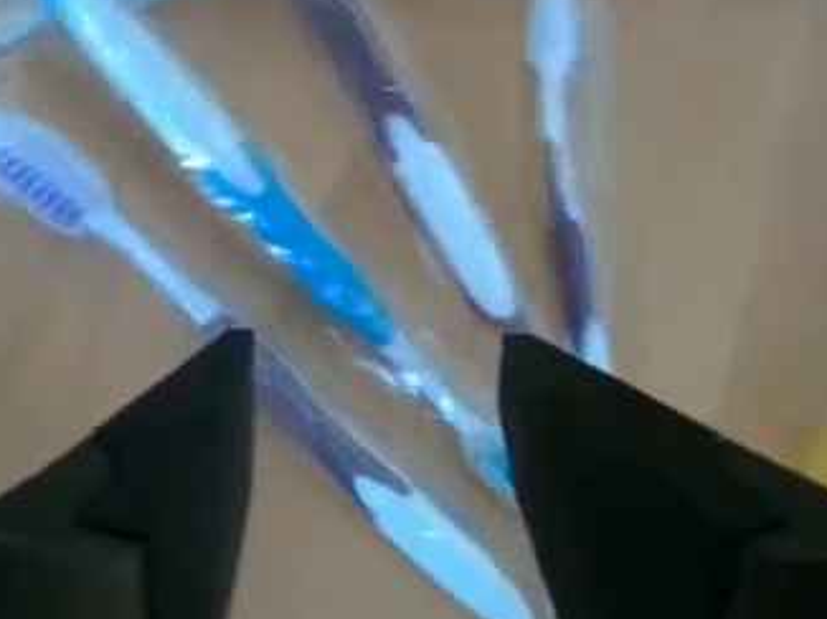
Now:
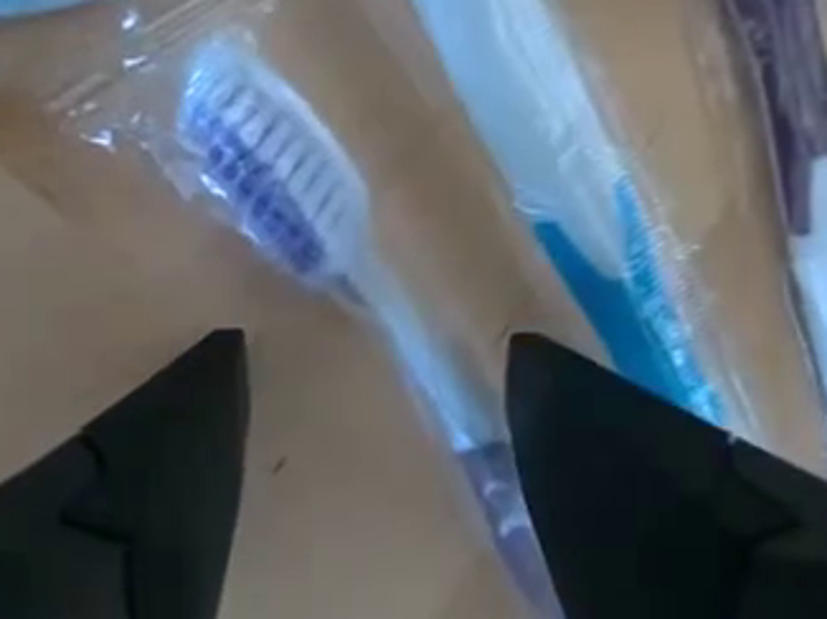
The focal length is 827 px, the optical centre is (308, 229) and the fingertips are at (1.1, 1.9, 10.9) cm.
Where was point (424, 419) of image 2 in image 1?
[168, 307]
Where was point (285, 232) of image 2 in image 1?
[55, 208]
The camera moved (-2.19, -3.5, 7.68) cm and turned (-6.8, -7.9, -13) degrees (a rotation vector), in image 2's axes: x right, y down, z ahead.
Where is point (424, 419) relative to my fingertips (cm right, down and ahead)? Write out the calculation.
Match in image 1: (168, 307)
Lens distortion: small
With the camera's turn undone = (168, 307) rotated by (6.8, 7.9, 13) degrees = (280, 189)
Disparity in y = 189 - 419 = -230 px
Pixels from centre = 189 - 229 = -40 px
Depth = (focal length * move down - pixels from centre * move ahead) / disparity = (827 * (-3.5) - (-40) * 7.68) / (-230) = (-2894.5 - (-307.2)) / (-230) = -2587.3 / (-230) = 11.2 cm
Right of the camera = (x - centre x) * depth / focal length = (424 - 308) * 11.2 / 827 = 1.6 cm
Down from the camera = (y - centre y) * depth / focal length = (419 - 229) * 11.2 / 827 = 2.6 cm
From the fingertips = (right, down, depth) - fingertips = (1.6, 2.6, 11.2) - (1.1, 1.9, 10.9) = (0.5, 0.7, 0.3) cm
Is that point where the fingertips would close? yes
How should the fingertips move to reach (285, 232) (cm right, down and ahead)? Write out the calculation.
Match in image 1: (55, 208)
Lens distortion: small
With the camera's turn undone = (55, 208) rotated by (6.8, 7.9, 13) degrees = (194, 69)
Disparity in y = 69 - 232 = -163 px
Pixels from centre = 69 - 229 = -160 px
Depth = (focal length * move down - pixels from centre * move ahead) / disparity = (827 * (-3.5) - (-160) * 7.68) / (-163) = (-2894.5 - (-1228.8)) / (-163) = -1665.7 / (-163) = 10.2 cm
Right of the camera = (x - centre x) * depth / focal length = (285 - 308) * 10.2 / 827 = -0.3 cm
Down from the camera = (y - centre y) * depth / focal length = (232 - 229) * 10.2 / 827 = 0.0 cm
From the fingertips = (right, down, depth) - fingertips = (-0.3, 0.0, 10.2) - (1.1, 1.9, 10.9) = (-1.4, -1.9, -0.7) cm
Is that point where the fingertips would close? no
